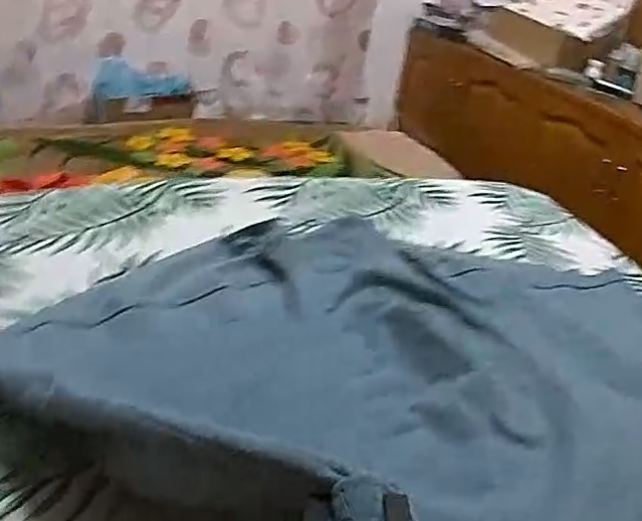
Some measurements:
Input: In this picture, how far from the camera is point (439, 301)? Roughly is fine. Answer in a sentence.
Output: The z-distance from the camera to point (439, 301) is 14 in.
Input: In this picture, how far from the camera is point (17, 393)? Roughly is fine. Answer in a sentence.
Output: The z-distance from the camera to point (17, 393) is 8 in.
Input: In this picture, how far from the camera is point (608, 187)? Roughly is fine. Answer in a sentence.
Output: The z-distance from the camera to point (608, 187) is 59 in.
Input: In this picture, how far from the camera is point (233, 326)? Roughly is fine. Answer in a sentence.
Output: The z-distance from the camera to point (233, 326) is 12 in.
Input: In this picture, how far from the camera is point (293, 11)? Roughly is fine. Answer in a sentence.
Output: The z-distance from the camera to point (293, 11) is 81 in.
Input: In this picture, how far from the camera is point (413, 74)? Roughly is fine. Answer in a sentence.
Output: The z-distance from the camera to point (413, 74) is 89 in.
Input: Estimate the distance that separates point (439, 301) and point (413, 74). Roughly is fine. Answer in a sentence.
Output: The distance separating point (439, 301) and point (413, 74) is roughly 82 in.
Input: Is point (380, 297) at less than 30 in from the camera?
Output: Yes.
